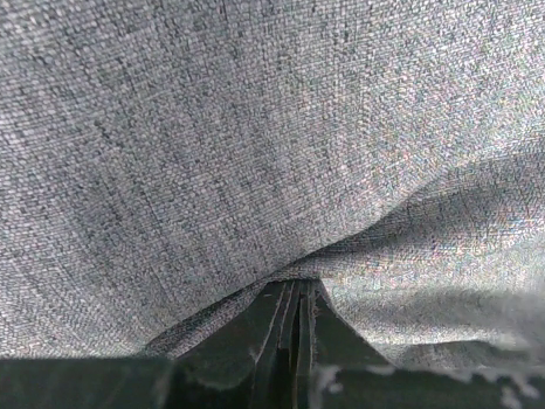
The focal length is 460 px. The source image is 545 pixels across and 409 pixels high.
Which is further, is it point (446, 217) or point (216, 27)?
point (446, 217)

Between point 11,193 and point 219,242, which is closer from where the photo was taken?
point 11,193

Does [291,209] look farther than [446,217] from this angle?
No

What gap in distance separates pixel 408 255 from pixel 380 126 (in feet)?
0.185

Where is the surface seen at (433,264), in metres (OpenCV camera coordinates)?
(0.059, 0.022, 0.163)

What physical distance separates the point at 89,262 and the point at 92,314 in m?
0.019

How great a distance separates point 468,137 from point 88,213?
0.337 ft

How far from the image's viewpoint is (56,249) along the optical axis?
10.8 cm

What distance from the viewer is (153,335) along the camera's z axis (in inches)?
5.43

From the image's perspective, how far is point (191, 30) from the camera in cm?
8.8

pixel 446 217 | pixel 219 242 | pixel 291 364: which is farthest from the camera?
pixel 446 217

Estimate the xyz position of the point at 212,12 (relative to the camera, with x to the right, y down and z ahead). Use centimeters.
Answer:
(-1.1, -3.5, 8.6)

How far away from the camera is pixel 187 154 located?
0.104 metres

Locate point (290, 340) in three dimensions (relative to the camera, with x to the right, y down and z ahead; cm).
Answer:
(0.4, 3.0, 10.1)

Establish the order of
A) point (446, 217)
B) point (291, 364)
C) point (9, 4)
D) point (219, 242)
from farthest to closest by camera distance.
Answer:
point (446, 217), point (219, 242), point (291, 364), point (9, 4)

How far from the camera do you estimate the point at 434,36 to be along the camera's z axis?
0.338 feet

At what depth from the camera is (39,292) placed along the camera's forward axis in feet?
0.372

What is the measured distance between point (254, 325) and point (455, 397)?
68 mm

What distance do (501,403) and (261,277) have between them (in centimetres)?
10.9

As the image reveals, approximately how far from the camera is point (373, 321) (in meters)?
0.180

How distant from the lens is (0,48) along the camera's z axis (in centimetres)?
8.0

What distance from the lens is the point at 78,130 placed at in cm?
9.3

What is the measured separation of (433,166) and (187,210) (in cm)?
7.2
